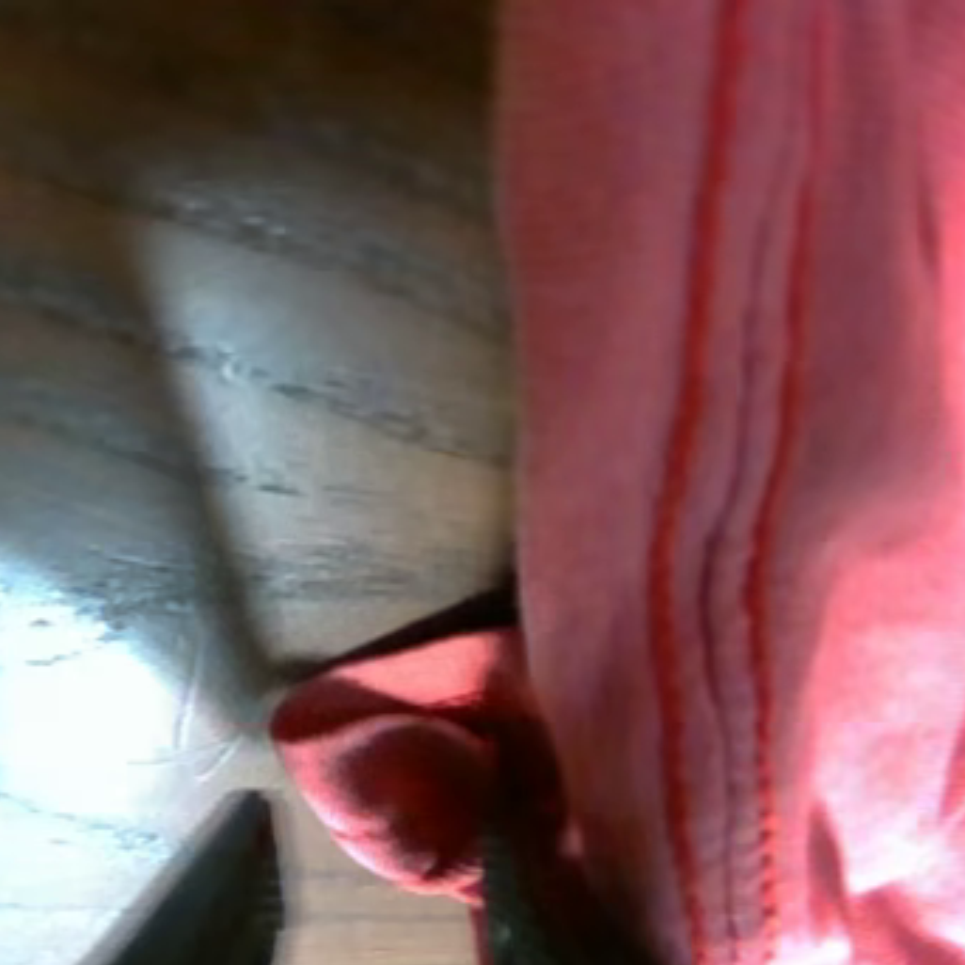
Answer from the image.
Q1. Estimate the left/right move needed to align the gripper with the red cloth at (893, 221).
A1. 3.4 centimeters right

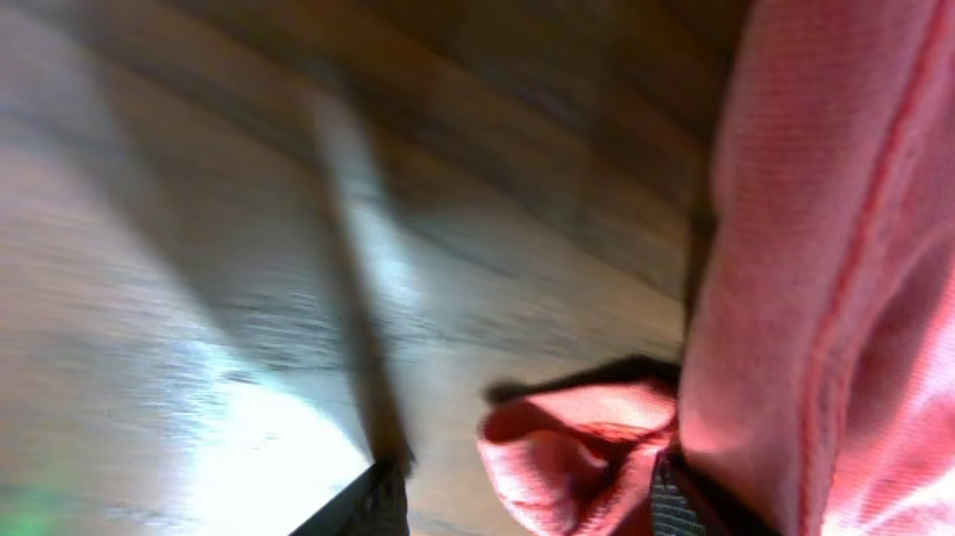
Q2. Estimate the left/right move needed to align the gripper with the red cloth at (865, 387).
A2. 5.6 centimeters right

